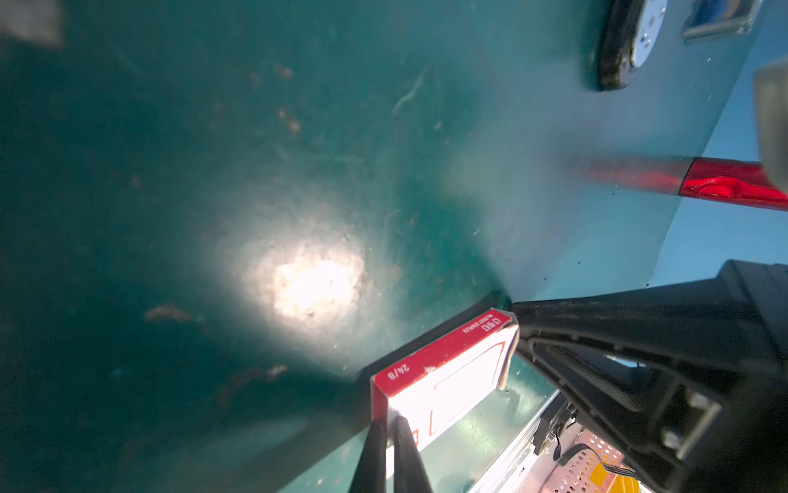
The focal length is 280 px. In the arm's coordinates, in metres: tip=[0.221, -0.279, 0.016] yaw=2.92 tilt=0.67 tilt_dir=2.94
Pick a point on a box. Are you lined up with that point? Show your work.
Box: pixel (452, 380)
Spot straight below the gripper: (372, 413)
Gap right in the picture: about 0.029 m
Gap up in the picture: about 0.005 m
Picture right, in the arm's axes = (cos(yaw), sin(yaw)) = (cos(2.92), sin(2.92)) = (-0.976, 0.220)
Picture up, in the arm's axes = (-sin(yaw), cos(yaw)) = (-0.220, -0.976)
Move = gap right * picture right + gap up * picture up = 0.029 * (-0.976, 0.220) + 0.005 * (-0.220, -0.976) = (-0.029, 0.002) m
Goal = tip + move = (0.221, -0.279) + (-0.029, 0.002) = (0.192, -0.277) m
Length of the move = sqrt((-0.029)^2 + 0.002^2) = 0.029 m
Lined up (within 0.02 m)? 0.029 >= 0.02, so no
